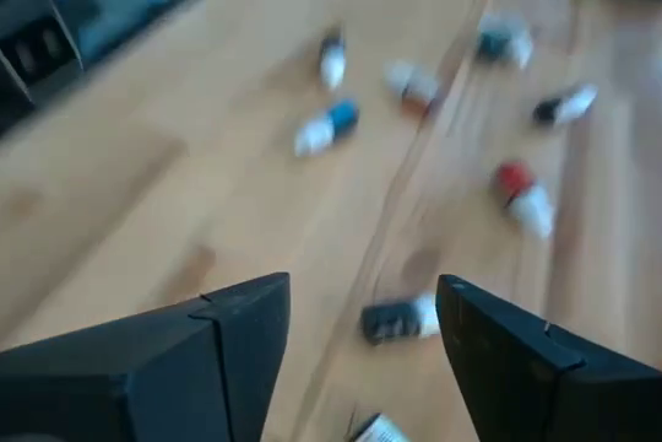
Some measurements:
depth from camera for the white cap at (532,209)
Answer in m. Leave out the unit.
0.223
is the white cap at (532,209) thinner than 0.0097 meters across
Nope.
